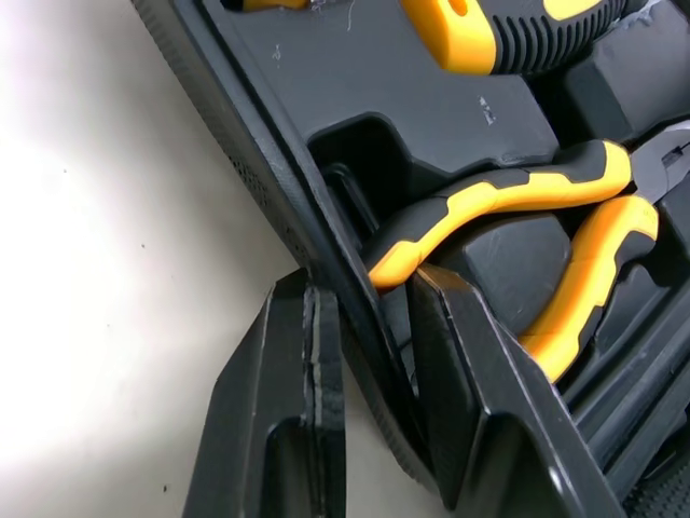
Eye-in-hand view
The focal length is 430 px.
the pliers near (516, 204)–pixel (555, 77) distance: 6.3 cm
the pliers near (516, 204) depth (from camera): 10.9 cm
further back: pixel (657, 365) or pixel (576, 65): pixel (576, 65)
